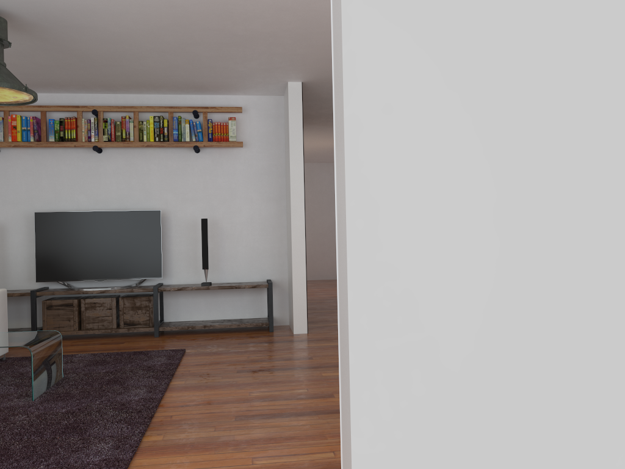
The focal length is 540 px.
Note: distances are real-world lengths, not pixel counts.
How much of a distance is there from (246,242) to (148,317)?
1270 mm

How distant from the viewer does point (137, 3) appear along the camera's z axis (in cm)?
351

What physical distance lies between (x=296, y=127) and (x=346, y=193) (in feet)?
15.0

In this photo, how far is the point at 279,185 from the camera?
591 cm

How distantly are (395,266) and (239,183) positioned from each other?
5030 millimetres

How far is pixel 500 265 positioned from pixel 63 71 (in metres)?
4.92

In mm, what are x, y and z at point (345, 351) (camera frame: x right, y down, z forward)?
(60, 209, 970)

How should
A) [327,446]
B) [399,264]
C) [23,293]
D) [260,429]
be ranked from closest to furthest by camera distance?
[399,264] → [327,446] → [260,429] → [23,293]

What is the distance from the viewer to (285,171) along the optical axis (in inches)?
231

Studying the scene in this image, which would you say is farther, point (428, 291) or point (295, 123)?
point (295, 123)

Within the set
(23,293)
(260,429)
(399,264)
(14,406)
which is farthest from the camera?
(23,293)

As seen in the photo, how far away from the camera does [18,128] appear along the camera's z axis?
5384mm

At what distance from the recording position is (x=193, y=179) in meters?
5.79

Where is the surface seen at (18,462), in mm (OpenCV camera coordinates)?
(-1291, 1000, 2373)

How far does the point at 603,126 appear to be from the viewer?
100cm

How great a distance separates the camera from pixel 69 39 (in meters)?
4.10

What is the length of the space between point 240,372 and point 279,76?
2.83 m

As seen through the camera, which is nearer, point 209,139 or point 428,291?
point 428,291

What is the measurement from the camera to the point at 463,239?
966 mm

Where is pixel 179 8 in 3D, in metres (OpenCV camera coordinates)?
(-0.88, -1.50, 3.59)

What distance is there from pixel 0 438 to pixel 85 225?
3094mm

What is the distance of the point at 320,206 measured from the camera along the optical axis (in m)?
11.6

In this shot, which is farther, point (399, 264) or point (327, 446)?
point (327, 446)
